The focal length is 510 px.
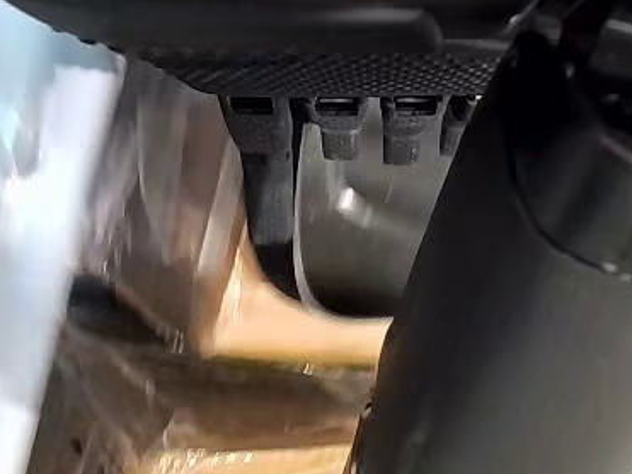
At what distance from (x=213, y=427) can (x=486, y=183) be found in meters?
0.24

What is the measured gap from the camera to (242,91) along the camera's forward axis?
0.309ft

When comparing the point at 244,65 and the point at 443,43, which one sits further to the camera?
the point at 244,65

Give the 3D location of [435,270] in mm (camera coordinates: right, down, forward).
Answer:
(16, 5, 69)

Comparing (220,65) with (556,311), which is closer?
(556,311)

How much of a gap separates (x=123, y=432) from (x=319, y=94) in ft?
0.75

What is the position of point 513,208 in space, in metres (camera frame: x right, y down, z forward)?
(0.022, -0.003, 0.056)

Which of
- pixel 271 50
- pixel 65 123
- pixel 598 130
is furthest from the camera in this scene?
pixel 65 123

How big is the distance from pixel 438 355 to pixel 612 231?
1.14 inches

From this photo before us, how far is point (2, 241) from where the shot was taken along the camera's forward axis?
0.13m

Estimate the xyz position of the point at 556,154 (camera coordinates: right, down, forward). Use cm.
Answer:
(2.5, -0.9, 5.2)

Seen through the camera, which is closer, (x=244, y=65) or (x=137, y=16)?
(x=137, y=16)

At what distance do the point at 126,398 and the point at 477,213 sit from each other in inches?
10.58

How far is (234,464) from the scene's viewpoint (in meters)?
0.26

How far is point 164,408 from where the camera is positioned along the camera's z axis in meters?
0.28

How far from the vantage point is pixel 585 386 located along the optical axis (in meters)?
0.06

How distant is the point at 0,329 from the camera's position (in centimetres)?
13.9

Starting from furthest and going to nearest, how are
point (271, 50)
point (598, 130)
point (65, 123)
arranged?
1. point (65, 123)
2. point (271, 50)
3. point (598, 130)

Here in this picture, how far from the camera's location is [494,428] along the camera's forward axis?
0.227 feet

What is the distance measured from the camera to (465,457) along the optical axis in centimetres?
7.3

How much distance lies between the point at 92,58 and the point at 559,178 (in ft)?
0.37

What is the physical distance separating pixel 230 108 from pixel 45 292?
68 millimetres

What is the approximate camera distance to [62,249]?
0.14 meters
